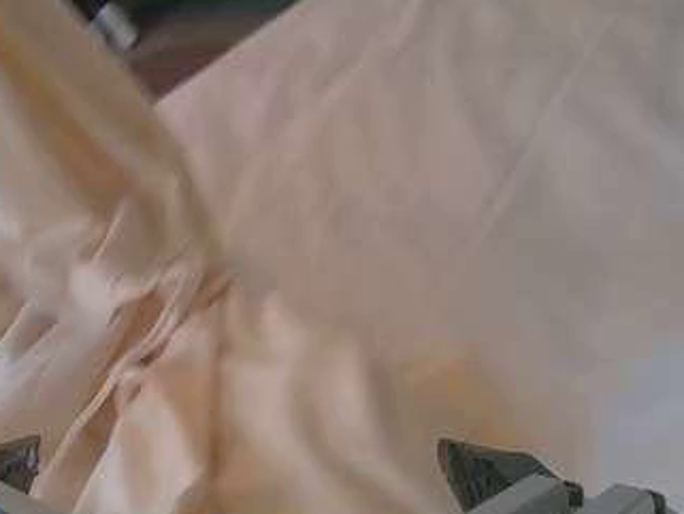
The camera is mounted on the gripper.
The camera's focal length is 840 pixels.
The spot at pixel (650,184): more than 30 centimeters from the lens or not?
yes
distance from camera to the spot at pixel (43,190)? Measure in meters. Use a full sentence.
In camera coordinates, the spot at pixel (43,190) has a depth of 0.422 meters.
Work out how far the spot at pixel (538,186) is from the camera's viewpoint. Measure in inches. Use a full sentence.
The depth of the spot at pixel (538,186) is 23.6 inches.
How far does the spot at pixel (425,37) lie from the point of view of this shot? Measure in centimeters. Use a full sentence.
Measured from the camera, the spot at pixel (425,37) is 88.4 centimeters away.
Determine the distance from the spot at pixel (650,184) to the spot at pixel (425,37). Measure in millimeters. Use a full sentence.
A string stretched from the spot at pixel (650,184) to the spot at pixel (425,37) would measure 365 millimeters.
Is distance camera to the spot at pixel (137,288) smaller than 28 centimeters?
no
